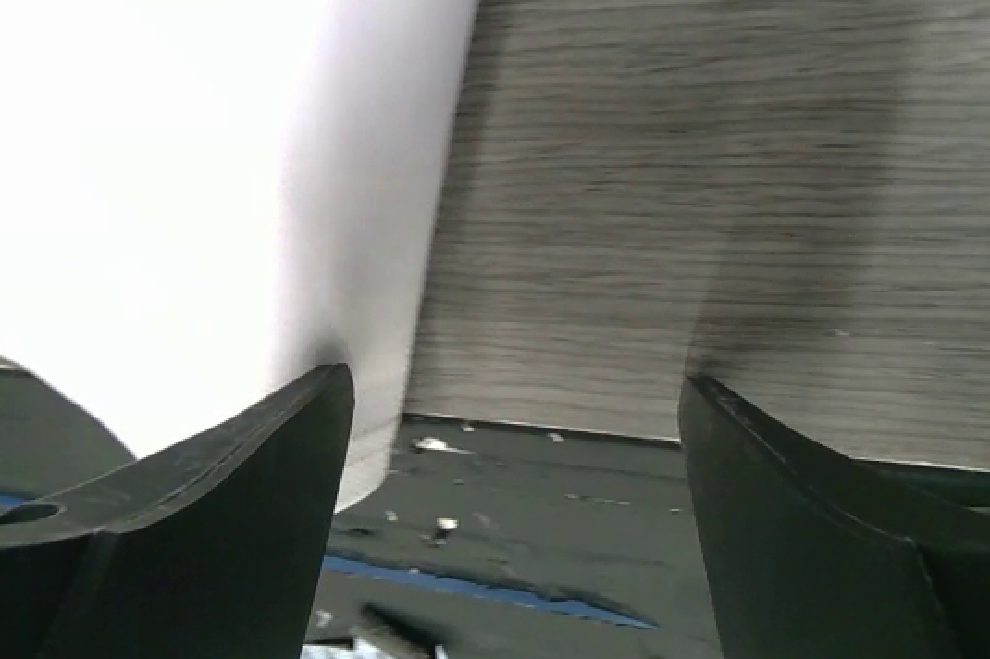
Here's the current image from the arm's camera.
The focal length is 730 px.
TCP to the shirt at pixel (154, 139) along tool axis (inches): 1.6
gripper lateral delta to the shirt at pixel (154, 139) (inches): left by 3.0
